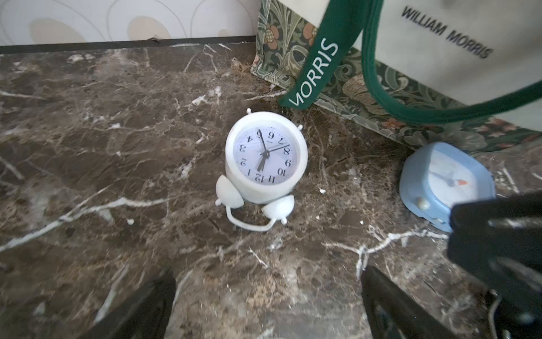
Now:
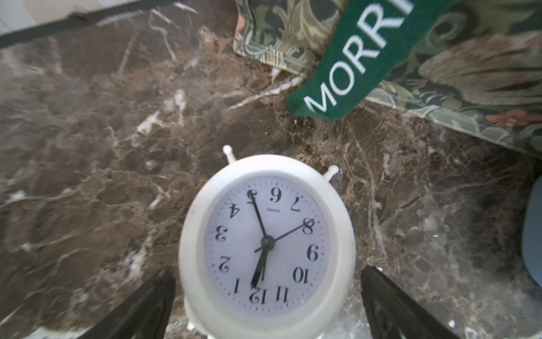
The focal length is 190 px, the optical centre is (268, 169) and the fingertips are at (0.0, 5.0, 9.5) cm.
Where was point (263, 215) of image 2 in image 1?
[265, 142]
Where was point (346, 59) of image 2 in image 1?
[308, 80]
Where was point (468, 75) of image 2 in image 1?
[361, 94]
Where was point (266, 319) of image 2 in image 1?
[263, 186]
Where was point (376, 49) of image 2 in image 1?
[320, 75]
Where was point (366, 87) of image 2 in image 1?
[316, 93]
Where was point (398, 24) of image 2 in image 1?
[327, 65]
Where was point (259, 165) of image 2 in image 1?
[264, 117]
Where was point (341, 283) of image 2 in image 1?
[300, 174]
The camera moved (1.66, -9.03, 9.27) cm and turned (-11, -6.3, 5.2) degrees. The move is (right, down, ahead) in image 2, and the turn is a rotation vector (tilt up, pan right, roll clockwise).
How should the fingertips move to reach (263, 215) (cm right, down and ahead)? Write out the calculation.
In image 1: (265, 142)
Lens distortion: small
Corrected for the turn = (265, 142) rotated by (11, 6.3, -5.2) degrees = (282, 103)
Shift in y = 103 − 215 = -112 px
Pixels from centre = 103 − 169 = -66 px
Depth = (focal length × move down − pixels from centre × move ahead) / shift = (190 × (-9.03) − (-66) × 9.27) / (-112) = (-1715.7 − (-611.82)) / (-112) = -1103.88 / (-112) = 9.9 cm
Right of the camera ≈ -0.2 cm
Down from the camera ≈ 2.2 cm
From the fingertips = (right, down, depth) − fingertips = (-0.2, 2.2, 9.9) − (0.0, 5.0, 9.5) = (-0.2, -2.8, 0.4) cm
Between the fingers? no
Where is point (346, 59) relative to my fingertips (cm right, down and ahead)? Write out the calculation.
In image 1: (308, 80)
Lens distortion: small, but non-square pixels can throw off triangulation
Estimated depth ≈ 10.9 cm
Right of the camera ≈ 4.5 cm
Down from the camera ≈ -5.9 cm
From the fingertips = (right, down, depth) − fingertips = (4.5, -5.9, 10.9) − (0.0, 5.0, 9.5) = (4.5, -10.9, 1.4) cm
Between the fingers? no
